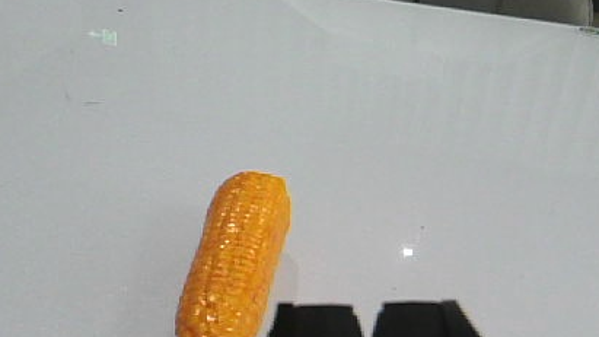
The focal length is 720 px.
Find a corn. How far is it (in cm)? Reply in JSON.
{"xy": [223, 299], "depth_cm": 32.1}
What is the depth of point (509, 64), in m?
0.73
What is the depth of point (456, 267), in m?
0.42
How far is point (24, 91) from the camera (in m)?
0.56
